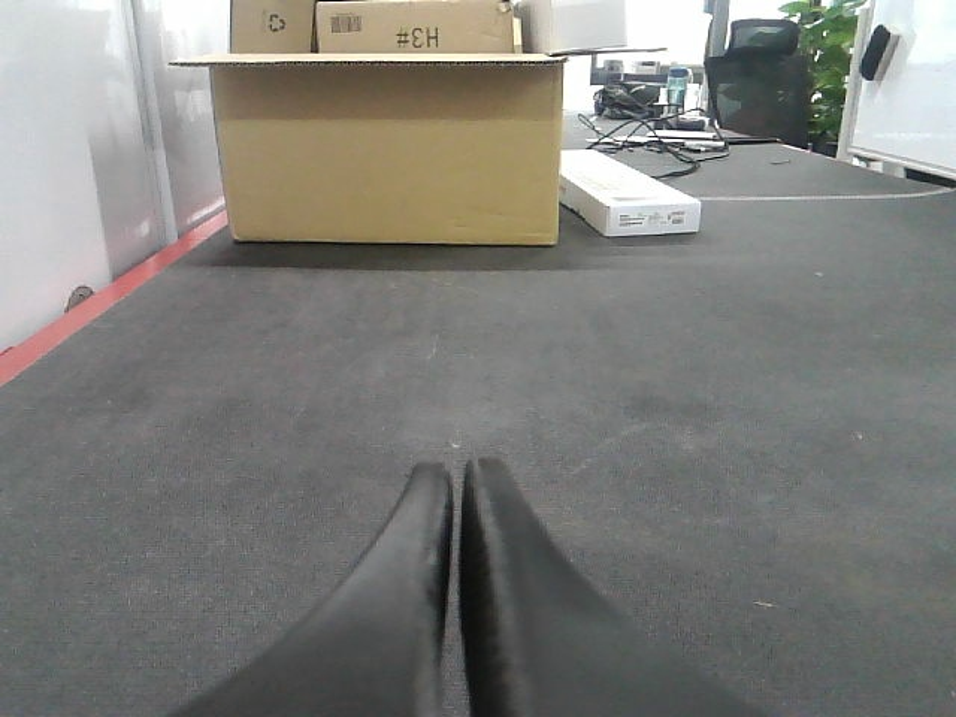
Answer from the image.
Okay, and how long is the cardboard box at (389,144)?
It's 41.7 cm long.

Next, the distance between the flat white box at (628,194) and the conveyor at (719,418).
Around 63.5 cm, point to point.

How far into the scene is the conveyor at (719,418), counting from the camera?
Somewhere near 53.0 cm.

